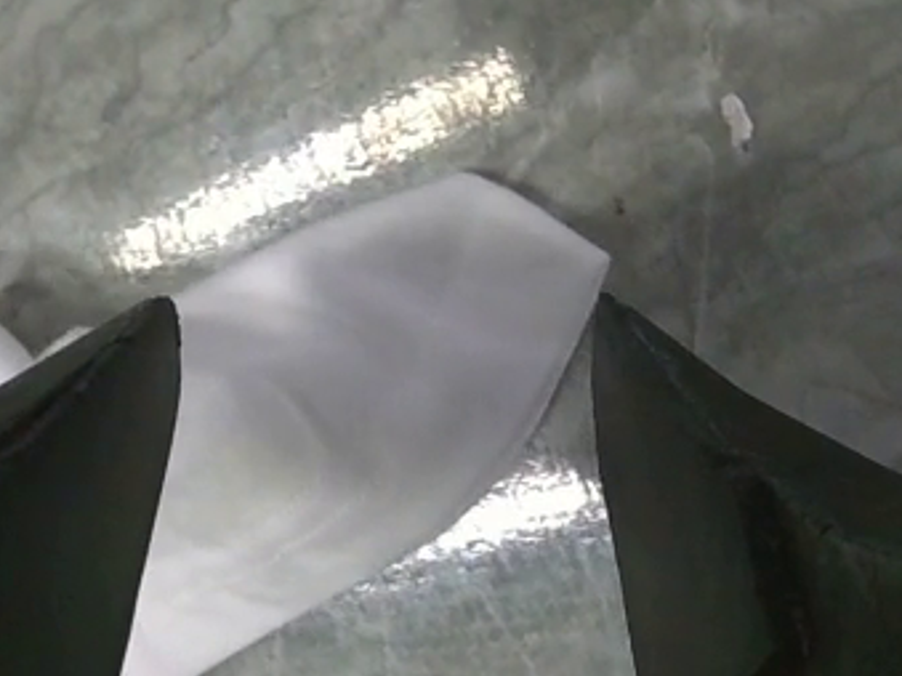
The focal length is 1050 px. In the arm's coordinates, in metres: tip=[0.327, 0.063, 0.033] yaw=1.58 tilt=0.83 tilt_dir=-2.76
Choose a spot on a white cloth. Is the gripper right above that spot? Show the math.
White cloth: pixel (376, 360)
Spot straight below the gripper: (439, 300)
Gap right in the picture ≈ -0.011 m
Gap up in the picture ≈ -0.011 m
Picture right, in the arm's axes = (cos(yaw), sin(yaw)) = (cos(1.58), sin(1.58)) = (-0.009, 1.000)
Picture up, in the arm's axes = (-sin(yaw), cos(yaw)) = (-1.000, -0.009)
Move = gap right × picture right + gap up × picture up = -0.011 × (-0.009, 1.000) + (-0.011) × (-1.000, -0.009) = (0.011, -0.011) m
Goal = tip + move = (0.327, 0.063) + (0.011, -0.011) = (0.338, 0.052) m
Distance to move = √(0.011² + (-0.011)²) = 0.016 m
Lined up (within 0.02 m)? 0.016 < 0.02, so yes
